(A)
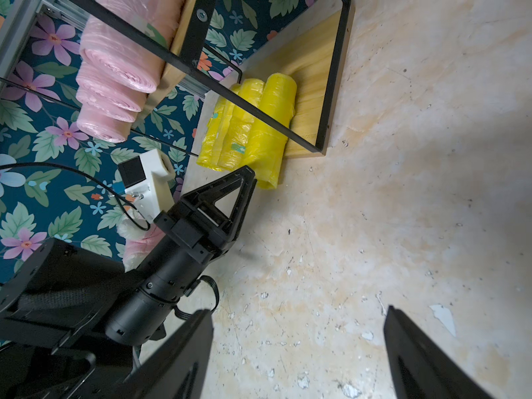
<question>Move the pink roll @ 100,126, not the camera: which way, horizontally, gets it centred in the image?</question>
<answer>right</answer>
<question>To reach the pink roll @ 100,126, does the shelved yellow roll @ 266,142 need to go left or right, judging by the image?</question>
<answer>left</answer>
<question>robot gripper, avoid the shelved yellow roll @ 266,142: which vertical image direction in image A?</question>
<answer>down</answer>
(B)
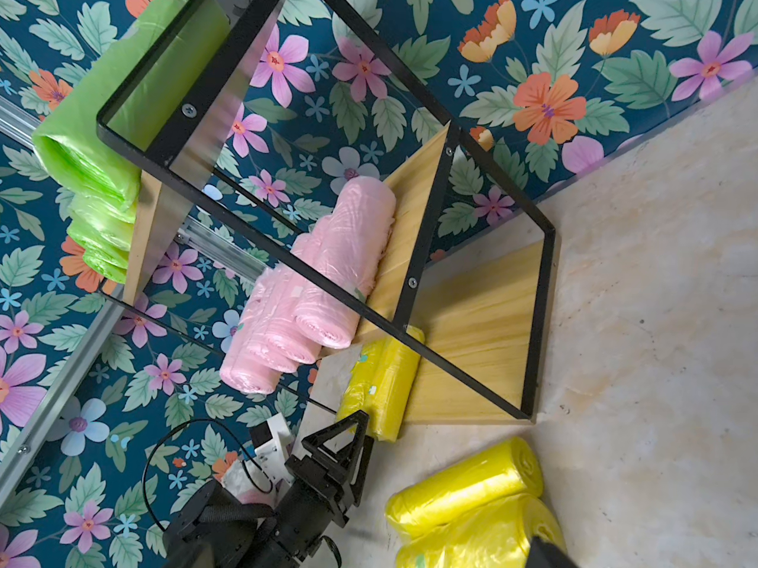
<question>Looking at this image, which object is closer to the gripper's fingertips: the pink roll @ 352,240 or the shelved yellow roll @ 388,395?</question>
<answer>pink roll</answer>
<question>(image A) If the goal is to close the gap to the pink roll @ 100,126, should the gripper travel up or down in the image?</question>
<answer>up</answer>
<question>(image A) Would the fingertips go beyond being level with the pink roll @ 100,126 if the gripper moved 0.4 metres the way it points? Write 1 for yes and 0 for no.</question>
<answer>1</answer>
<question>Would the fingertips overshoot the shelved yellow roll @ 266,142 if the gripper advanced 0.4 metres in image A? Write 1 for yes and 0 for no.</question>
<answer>1</answer>
